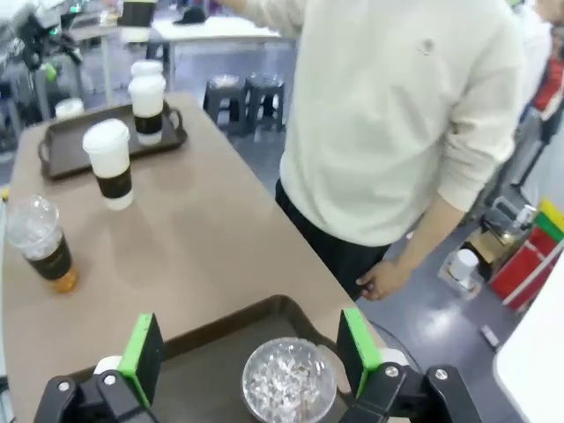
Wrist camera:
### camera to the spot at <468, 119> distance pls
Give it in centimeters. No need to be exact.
Approx. 41 centimeters

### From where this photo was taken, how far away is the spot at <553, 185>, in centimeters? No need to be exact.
Approx. 228 centimeters

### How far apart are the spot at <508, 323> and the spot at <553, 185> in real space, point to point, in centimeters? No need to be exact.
Approx. 170 centimeters

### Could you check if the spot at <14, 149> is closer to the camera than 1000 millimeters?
No

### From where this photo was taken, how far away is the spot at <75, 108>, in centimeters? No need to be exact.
Approx. 172 centimeters

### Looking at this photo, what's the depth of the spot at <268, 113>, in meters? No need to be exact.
Approx. 2.63 meters

